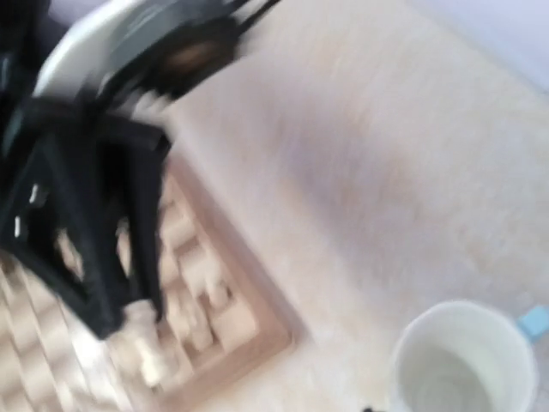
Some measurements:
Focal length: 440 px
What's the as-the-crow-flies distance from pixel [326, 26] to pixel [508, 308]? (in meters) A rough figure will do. 0.45 m
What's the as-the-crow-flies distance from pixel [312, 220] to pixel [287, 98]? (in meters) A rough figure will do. 0.18 m
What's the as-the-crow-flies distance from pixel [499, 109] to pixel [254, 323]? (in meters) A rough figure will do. 0.36 m
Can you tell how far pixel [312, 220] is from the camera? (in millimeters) 424 mm
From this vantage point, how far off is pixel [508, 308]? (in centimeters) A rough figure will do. 34 cm
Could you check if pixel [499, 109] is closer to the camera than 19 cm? no
